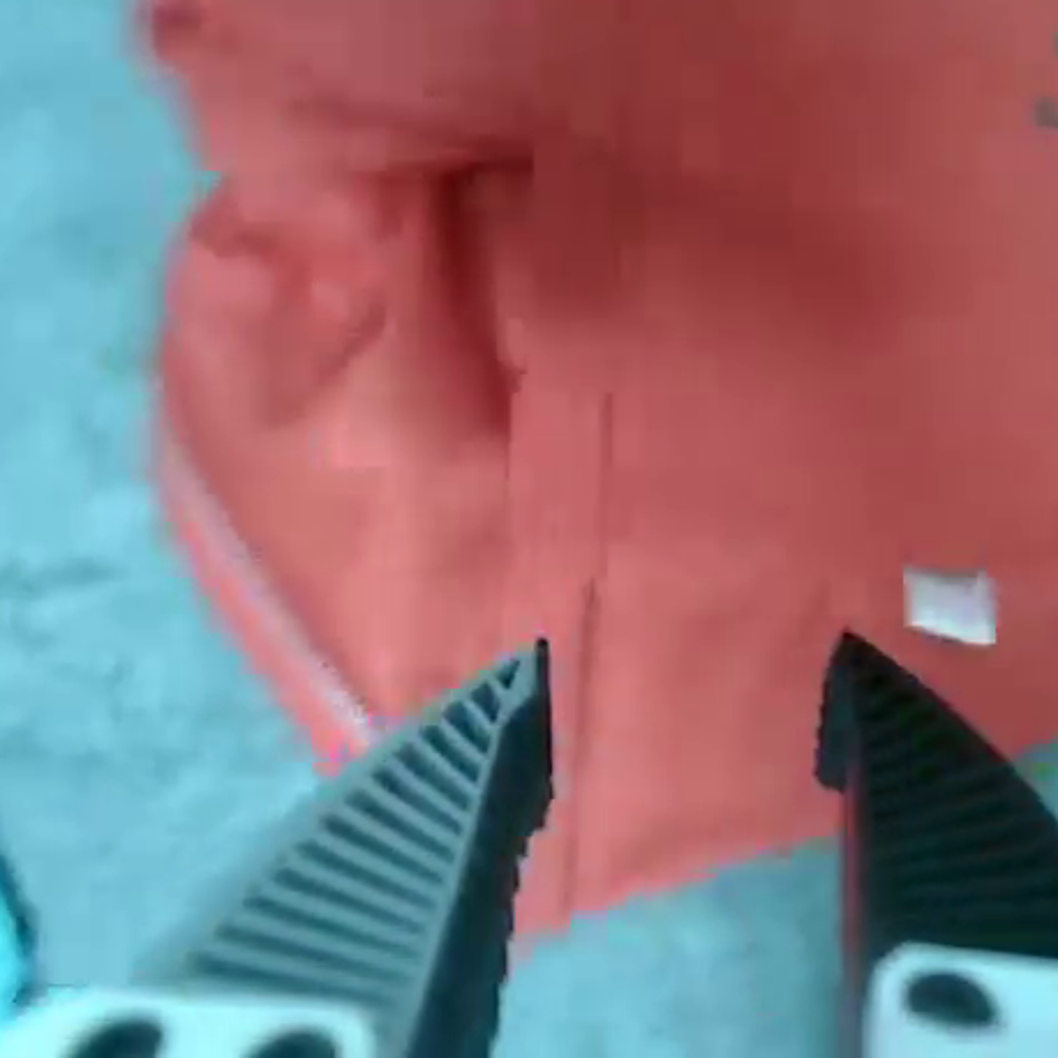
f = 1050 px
Tell me the width of the small white tag in the real world.

1.7 cm

How far is the small white tag from me, looking through this camera?
[A] 49.2 cm [B] 18.9 cm [C] 30.5 cm

B

